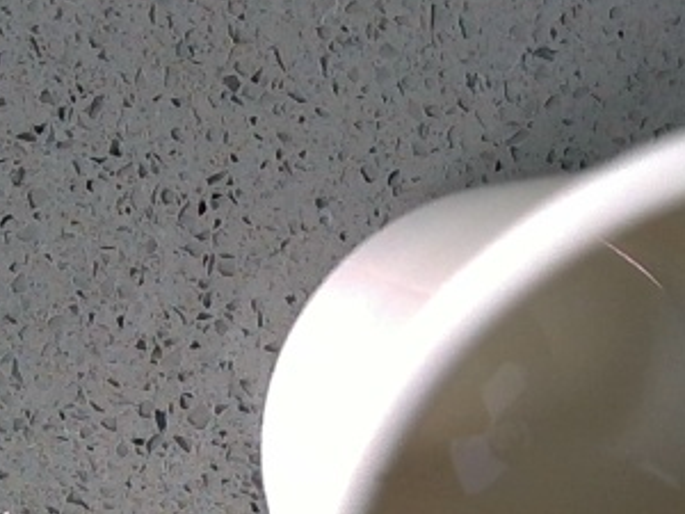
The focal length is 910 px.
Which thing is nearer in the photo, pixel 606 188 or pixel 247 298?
pixel 606 188

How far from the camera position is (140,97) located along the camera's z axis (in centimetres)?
15.3

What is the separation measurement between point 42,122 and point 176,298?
36 millimetres

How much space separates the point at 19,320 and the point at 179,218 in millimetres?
32

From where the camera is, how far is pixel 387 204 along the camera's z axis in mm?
160

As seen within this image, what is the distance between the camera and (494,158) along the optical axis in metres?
0.163

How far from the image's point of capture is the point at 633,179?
0.071 meters

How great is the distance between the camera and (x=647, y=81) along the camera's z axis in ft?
0.548

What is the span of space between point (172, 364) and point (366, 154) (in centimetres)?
4.9

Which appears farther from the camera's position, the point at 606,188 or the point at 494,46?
the point at 494,46

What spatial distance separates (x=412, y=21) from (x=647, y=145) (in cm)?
4.6

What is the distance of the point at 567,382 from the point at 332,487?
0.097 metres

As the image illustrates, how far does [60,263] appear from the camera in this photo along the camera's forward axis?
0.151 meters

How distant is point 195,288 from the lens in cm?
15.5

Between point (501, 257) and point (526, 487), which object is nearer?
point (501, 257)

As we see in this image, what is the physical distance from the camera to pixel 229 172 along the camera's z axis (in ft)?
0.510

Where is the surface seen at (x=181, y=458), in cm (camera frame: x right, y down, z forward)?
(-2.8, 3.5, 15.5)

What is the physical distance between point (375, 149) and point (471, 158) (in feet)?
0.055

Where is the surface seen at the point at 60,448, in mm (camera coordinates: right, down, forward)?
(-49, 33, 151)

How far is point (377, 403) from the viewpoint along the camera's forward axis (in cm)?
7.0

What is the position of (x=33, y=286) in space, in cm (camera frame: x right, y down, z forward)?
(-5.2, 0.5, 15.1)
